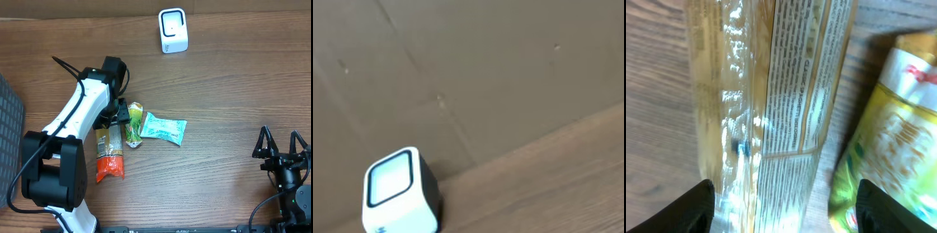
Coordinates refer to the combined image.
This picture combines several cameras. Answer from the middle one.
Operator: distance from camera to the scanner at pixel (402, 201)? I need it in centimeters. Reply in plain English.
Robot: Seen from the camera, the scanner at pixel (402, 201) lies at a depth of 53.7 centimeters.
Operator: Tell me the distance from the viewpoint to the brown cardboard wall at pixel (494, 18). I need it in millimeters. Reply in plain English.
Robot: The distance between the lens and the brown cardboard wall at pixel (494, 18) is 595 millimeters.
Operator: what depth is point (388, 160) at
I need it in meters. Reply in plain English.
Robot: Along the camera's viewing axis, point (388, 160) is 0.618 meters out.
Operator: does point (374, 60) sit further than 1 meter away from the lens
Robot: No.
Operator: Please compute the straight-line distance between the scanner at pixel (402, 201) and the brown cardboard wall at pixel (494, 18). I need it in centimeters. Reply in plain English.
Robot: The distance of the scanner at pixel (402, 201) from the brown cardboard wall at pixel (494, 18) is about 28.5 centimeters.
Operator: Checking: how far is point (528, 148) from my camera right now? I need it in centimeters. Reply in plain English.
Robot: In this image, the depth of point (528, 148) is roughly 63.3 centimeters.
